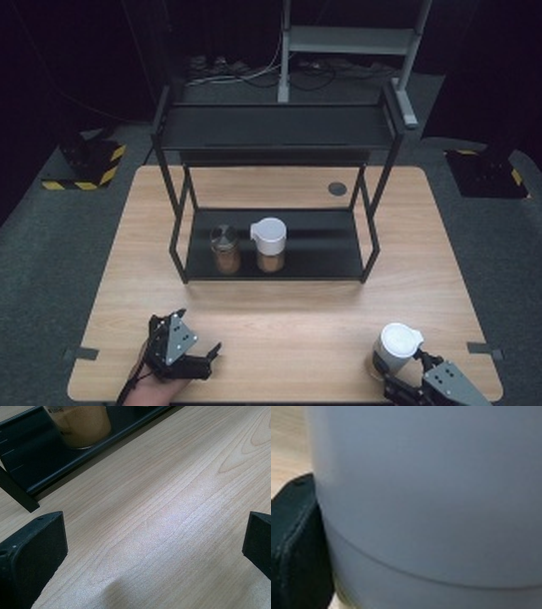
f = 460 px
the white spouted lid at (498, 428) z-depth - 1.8 inches.
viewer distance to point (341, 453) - 2.2 inches.
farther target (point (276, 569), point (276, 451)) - Point (276, 451).
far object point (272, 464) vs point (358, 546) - Point (272, 464).
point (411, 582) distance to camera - 2.4 inches.
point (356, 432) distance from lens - 2.1 inches.
